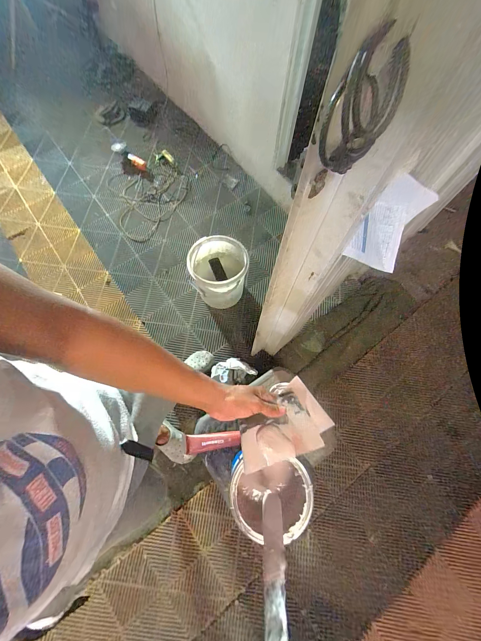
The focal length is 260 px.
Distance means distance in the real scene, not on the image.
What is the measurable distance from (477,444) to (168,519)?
1471mm

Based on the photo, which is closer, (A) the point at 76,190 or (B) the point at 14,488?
(B) the point at 14,488

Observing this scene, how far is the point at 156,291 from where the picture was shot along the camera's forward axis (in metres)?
1.571

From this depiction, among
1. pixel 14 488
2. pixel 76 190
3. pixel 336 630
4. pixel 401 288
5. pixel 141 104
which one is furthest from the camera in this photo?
pixel 141 104

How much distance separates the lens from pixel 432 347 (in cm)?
143.3

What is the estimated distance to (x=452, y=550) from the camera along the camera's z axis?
1.209 metres

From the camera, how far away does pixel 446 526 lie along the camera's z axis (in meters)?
1.147

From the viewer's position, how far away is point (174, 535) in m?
1.147

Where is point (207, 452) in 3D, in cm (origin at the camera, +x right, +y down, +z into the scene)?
(-9.3, 36.9, 72.1)

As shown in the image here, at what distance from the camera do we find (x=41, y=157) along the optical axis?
2053 millimetres

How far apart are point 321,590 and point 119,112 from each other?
11.147 ft

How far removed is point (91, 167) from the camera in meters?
1.801

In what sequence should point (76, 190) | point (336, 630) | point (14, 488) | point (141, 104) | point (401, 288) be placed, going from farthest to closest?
point (141, 104), point (76, 190), point (401, 288), point (336, 630), point (14, 488)

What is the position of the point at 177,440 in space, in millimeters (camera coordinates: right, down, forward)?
(-304, 573, 1233)

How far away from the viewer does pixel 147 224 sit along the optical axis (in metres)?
1.745

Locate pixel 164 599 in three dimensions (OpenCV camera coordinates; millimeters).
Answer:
(-321, 1177, 1085)

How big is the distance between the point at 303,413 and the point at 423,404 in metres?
1.215

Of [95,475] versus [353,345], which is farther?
[353,345]

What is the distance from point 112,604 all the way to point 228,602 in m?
0.483

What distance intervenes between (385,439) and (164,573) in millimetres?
1168

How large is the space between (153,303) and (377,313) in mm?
1336

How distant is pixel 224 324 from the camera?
148.0 cm

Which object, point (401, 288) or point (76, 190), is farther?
point (76, 190)
